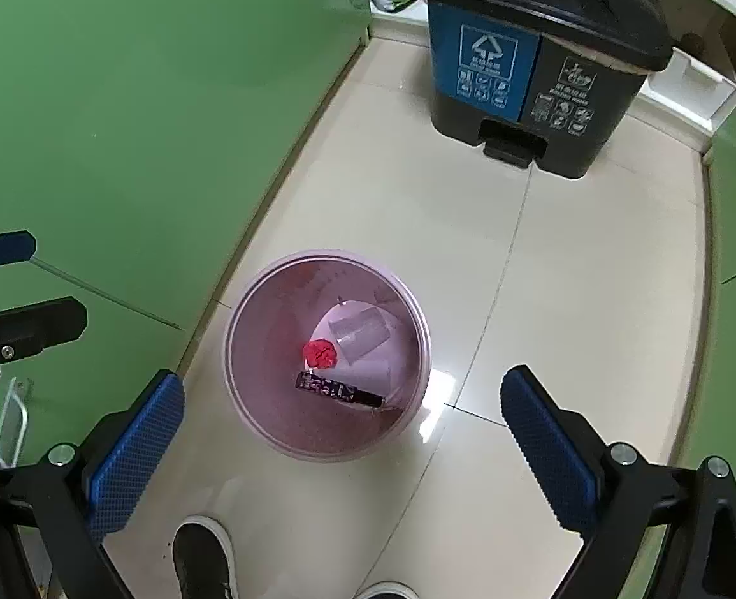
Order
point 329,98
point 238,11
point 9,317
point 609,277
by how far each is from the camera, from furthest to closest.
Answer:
point 329,98 → point 609,277 → point 238,11 → point 9,317

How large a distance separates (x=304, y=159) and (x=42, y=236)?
1.899ft

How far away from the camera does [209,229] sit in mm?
584

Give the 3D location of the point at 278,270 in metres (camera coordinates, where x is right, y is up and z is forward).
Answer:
(-0.091, 0.029, 0.394)

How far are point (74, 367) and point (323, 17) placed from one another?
72.7 centimetres

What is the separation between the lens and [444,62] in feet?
1.87

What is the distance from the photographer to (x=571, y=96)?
0.51m

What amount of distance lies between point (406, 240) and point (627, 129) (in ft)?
2.08

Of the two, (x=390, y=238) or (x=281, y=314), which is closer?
(x=281, y=314)

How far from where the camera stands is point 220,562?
1.818ft

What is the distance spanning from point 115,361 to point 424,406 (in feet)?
1.59

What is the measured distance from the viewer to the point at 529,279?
0.67 metres

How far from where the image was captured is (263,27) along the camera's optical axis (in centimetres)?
47.5

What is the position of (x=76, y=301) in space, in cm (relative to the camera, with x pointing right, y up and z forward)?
(-11.4, -0.3, 12.3)

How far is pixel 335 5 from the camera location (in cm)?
62.2

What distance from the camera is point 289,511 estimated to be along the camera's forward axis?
0.60 metres

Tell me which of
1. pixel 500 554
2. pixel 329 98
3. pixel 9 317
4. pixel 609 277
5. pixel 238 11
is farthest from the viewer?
pixel 329 98

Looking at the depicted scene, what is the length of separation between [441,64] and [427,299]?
413mm

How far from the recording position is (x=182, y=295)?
1.898 feet

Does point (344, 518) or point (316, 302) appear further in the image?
point (344, 518)

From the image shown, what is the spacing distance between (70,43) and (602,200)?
895 mm

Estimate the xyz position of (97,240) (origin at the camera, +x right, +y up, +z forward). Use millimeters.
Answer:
(-310, 62, 371)
